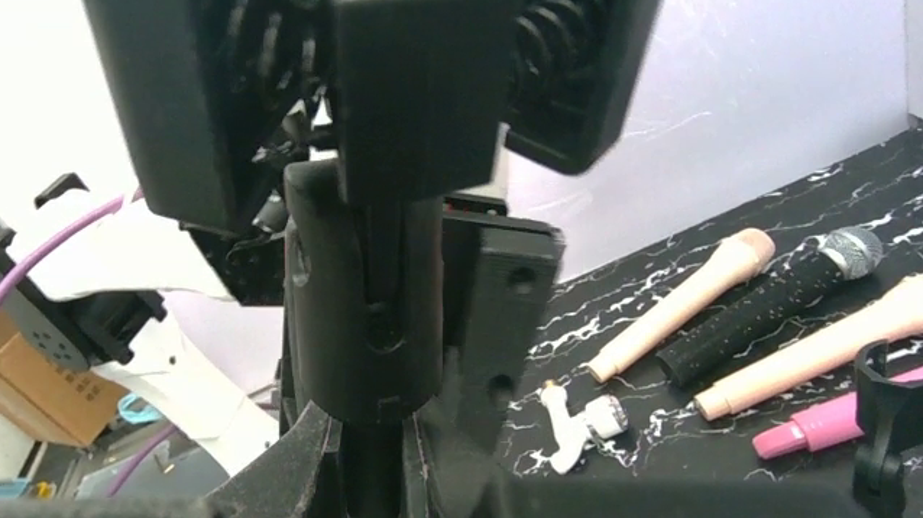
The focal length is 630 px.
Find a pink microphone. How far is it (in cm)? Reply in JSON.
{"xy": [821, 427], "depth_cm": 50.0}
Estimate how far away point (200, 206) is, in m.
0.082
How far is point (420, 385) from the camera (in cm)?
10.7
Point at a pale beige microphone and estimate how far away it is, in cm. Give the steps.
Location: (744, 251)
Edges: (588, 366), (768, 236)
Span in the image = √((768 − 588)² + (366 − 236)²) = 222 px
Physical span ≈ 23.3 cm
Depth = focal length × physical span / span in the image = 630 × 23.3 / 222 = 66.1 cm
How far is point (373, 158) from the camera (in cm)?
7.3
